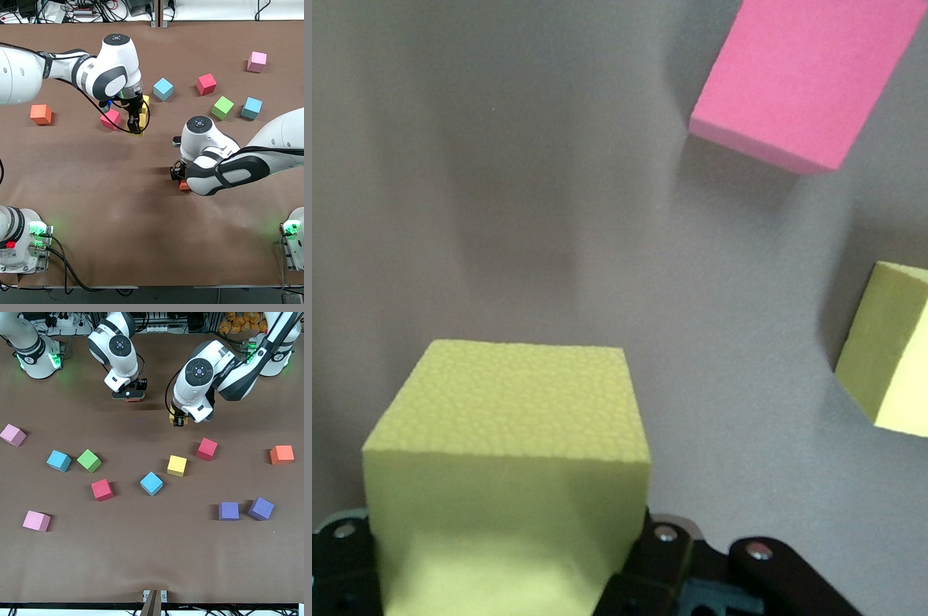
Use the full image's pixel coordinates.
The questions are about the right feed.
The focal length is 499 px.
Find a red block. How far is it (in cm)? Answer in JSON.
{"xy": [804, 77], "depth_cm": 18.0}
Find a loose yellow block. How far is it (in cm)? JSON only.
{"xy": [906, 366], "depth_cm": 19.9}
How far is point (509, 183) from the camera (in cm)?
27.5
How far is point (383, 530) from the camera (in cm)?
10.8
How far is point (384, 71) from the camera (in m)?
0.28
